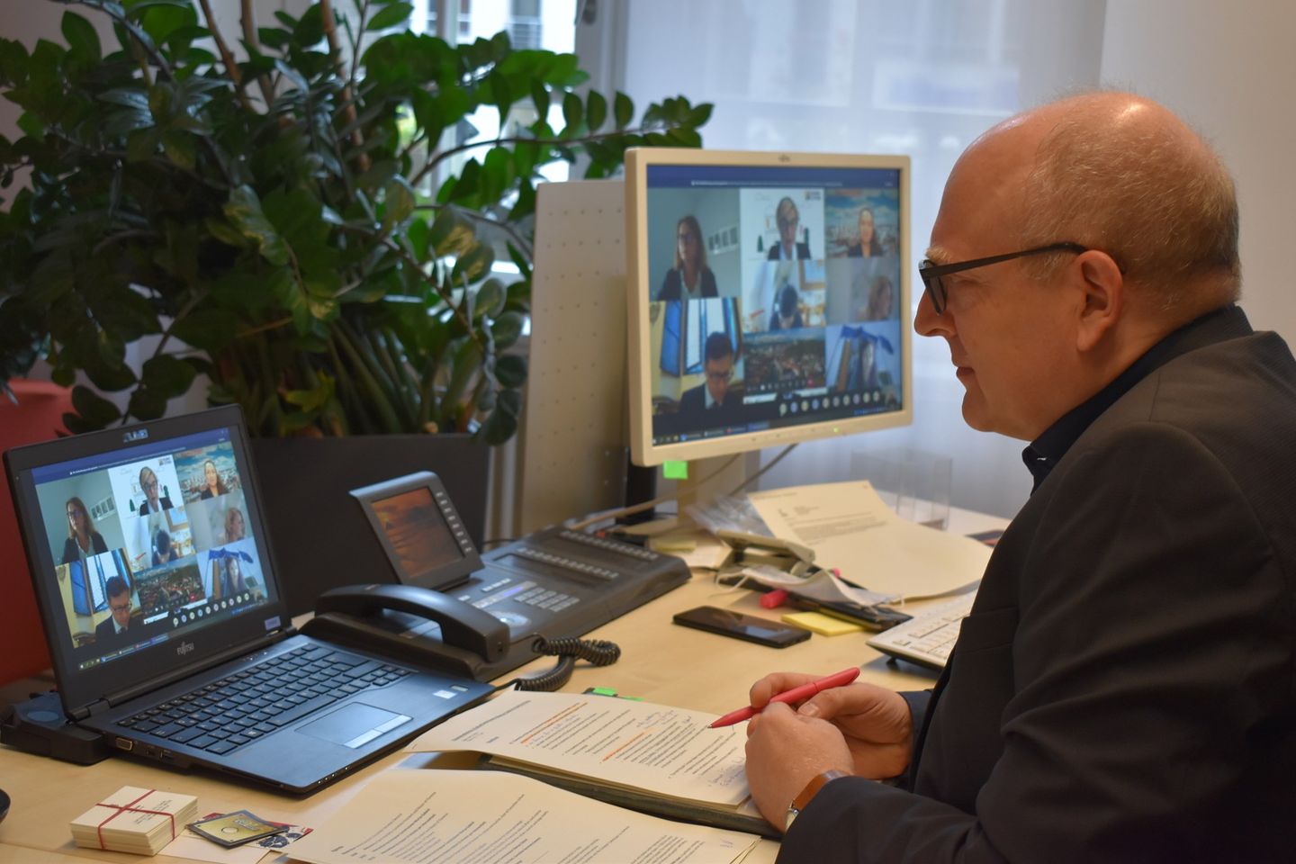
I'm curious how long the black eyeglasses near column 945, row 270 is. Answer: 0.12 metres
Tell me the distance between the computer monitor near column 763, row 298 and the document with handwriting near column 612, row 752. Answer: 0.74 metres
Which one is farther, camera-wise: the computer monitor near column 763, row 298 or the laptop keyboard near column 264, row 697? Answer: the computer monitor
